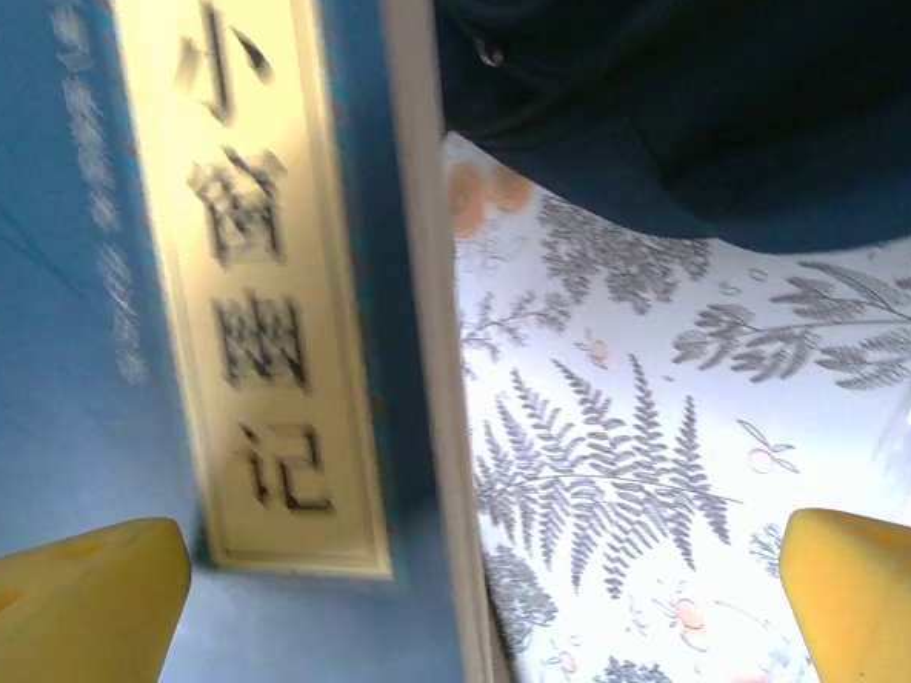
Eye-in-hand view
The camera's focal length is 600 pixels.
Input: How should I move — left/right, up/down — so the gripper aims at the bag at pixel column 757, row 97?
Output: About 2.2 in right and 2.4 in up.
Input: How should I move — left/right, up/down — so the gripper aims at the blue book at pixel column 217, row 314?
Output: About 1.5 in left and 1.4 in up.
Input: Depth estimate for the blue book at pixel column 217, row 314, please.
Output: 3.4 in from the camera.
Input: Determine the axial distance between the fingertips and the bag at pixel column 757, row 97.
Output: Roughly 2.2 in.
